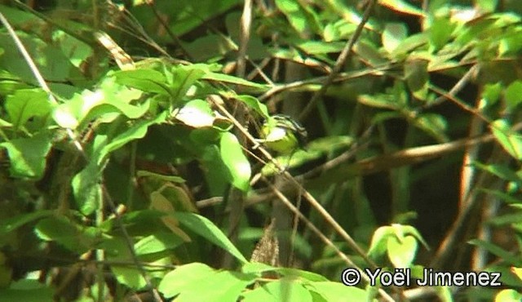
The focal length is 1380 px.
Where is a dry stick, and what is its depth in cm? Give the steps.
Location: (298, 187)
Edge pixels: (210, 95), (375, 267)
Size in the image = sqrt((375 - 210)^2 + (267 - 95)^2) = 238 px
Actual size: about 38.1 cm
Depth = focal length * actual size / size in the image = 1380 * 38.1 / 238 = 220.9 cm
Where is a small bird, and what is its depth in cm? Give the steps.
Location: (283, 134)
Edge pixels: (262, 126), (306, 142)
Size in the image = sqrt((306 - 262)^2 + (142 - 126)^2) = 47 px
Actual size: about 7.1 cm
Depth = focal length * actual size / size in the image = 1380 * 7.1 / 47 = 208.5 cm
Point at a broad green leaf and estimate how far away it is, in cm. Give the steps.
Location: (99, 105)
Edge pixels: (53, 114), (148, 100)
Size in the image = sqrt((148 - 53)^2 + (114 - 100)^2) = 96 px
Actual size: about 12.7 cm
Depth = focal length * actual size / size in the image = 1380 * 12.7 / 96 = 182.6 cm
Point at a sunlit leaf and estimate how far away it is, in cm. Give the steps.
Location: (209, 232)
Edge pixels: (175, 212), (246, 260)
Size in the image = sqrt((246 - 175)^2 + (260 - 212)^2) = 86 px
Actual size: about 12.1 cm
Depth = focal length * actual size / size in the image = 1380 * 12.1 / 86 = 194.2 cm
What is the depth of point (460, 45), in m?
2.316
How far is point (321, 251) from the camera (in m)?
2.849
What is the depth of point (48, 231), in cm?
197.2
